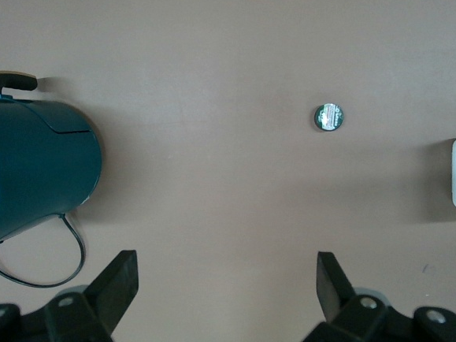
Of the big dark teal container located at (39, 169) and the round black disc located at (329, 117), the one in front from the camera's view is the big dark teal container.
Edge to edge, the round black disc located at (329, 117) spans 5.4 cm.
